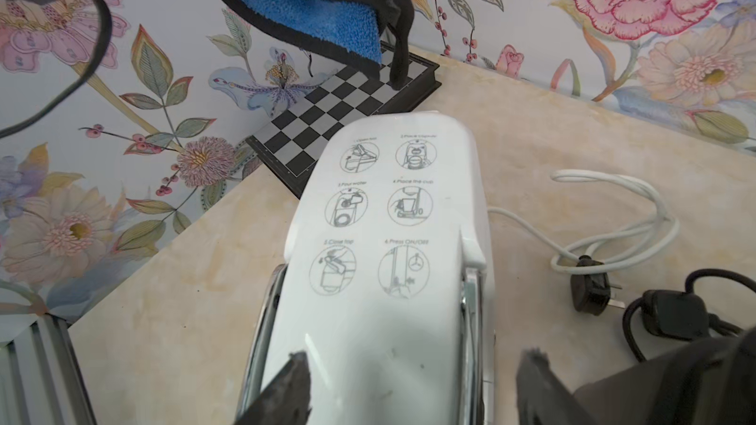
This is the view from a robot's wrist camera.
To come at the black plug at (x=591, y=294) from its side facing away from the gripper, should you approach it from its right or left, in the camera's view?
right
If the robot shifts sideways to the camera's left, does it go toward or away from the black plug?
away from
